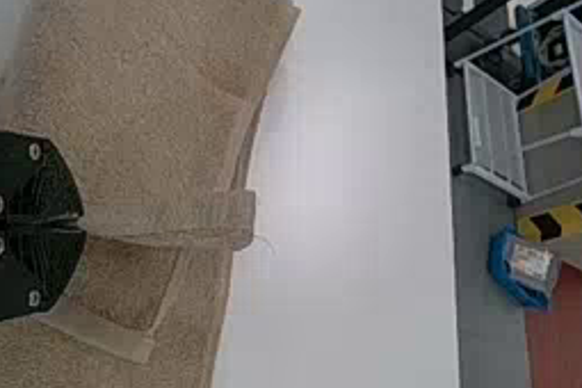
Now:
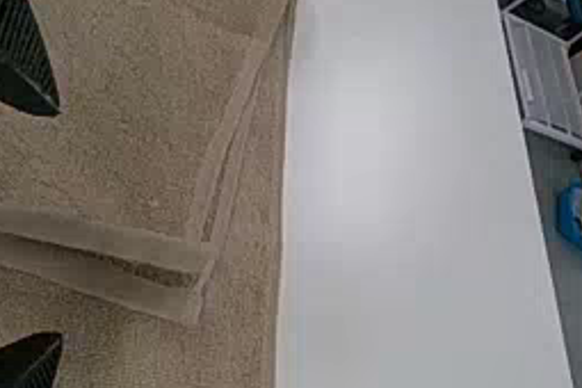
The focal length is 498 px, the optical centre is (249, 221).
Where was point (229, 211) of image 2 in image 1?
[185, 261]
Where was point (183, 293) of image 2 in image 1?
[137, 333]
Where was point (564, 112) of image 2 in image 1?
[507, 162]
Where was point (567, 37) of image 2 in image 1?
[518, 91]
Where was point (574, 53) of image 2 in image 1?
[522, 107]
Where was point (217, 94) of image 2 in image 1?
[187, 155]
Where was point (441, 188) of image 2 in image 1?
[372, 251]
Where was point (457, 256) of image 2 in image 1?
[377, 313]
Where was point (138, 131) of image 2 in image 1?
[113, 184]
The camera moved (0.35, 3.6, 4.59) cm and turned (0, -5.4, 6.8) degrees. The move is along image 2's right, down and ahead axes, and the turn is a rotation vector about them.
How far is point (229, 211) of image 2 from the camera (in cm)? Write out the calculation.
In image 1: (185, 261)
Lens distortion: small
Without the rotation = (185, 261) rotated by (0, 5.4, -6.8) degrees = (237, 265)
Parallax in y = 265 - 211 = 54 px
Pixels from centre = 265 - 221 = 44 px
Depth = (focal length * move down - pixels from centre * move ahead) / parallax = (498 * 3.6 - 44 * 4.59) / 54 = (1792.8 - 201.96) / 54 = 1590.84 / 54 = 29.5 cm
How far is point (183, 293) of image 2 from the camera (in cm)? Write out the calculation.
In image 1: (137, 333)
Lens distortion: small
Without the rotation = (137, 333) rotated by (0, 5.4, -6.8) degrees = (199, 341)
Parallax in y = 341 - 293 = 48 px
Pixels from centre = 341 - 221 = 120 px
Depth = (focal length * move down - pixels from centre * move ahead) / parallax = (498 * 3.6 - 120 * 4.59) / 48 = (1792.8 - 550.8) / 48 = 1242 / 48 = 25.9 cm
